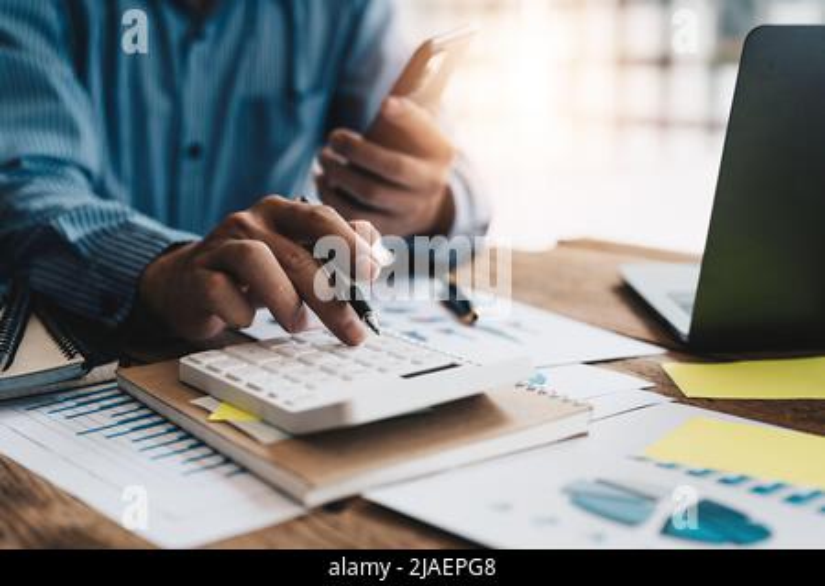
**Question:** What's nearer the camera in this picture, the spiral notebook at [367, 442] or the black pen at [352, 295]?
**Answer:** It's the spiral notebook.

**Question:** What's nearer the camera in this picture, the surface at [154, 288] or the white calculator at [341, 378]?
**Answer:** It's the white calculator at [341, 378].

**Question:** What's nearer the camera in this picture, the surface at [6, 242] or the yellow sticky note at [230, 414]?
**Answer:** It's the yellow sticky note at [230, 414].

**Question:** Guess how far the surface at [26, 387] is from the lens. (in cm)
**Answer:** It's 79.9 cm away.

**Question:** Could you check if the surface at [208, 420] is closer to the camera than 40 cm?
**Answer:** no

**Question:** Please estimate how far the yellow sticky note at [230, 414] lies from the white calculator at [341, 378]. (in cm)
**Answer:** About 5.9 cm, straight-line.

